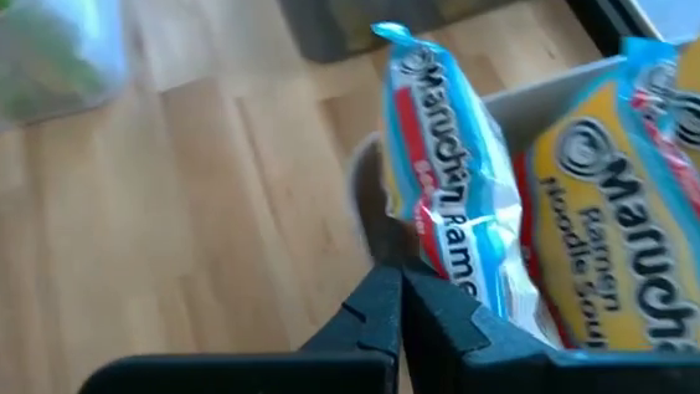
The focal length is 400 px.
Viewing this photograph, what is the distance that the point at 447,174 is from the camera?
0.102 metres

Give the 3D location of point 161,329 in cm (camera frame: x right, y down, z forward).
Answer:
(-9.9, 7.0, 21.6)

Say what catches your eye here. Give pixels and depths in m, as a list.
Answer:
- blue-white packet [441, 201]: 0.100 m

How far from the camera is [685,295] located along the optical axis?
11.4 cm

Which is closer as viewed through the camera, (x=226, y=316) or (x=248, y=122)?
(x=226, y=316)

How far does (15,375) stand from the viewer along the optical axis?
0.213m

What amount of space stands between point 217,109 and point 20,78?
0.325ft

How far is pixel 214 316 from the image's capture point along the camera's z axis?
21.7 cm

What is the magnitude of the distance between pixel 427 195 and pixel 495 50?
0.652 feet

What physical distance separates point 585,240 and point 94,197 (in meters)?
0.255

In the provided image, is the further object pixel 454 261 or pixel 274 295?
pixel 274 295

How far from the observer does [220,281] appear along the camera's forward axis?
0.223 metres

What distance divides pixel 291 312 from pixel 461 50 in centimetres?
19.3

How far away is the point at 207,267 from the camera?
8.87 inches

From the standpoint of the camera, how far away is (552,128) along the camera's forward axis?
146 millimetres

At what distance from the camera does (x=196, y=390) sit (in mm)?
36

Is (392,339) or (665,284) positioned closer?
(392,339)

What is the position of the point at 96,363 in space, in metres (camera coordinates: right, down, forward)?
(-0.132, 0.086, 0.213)
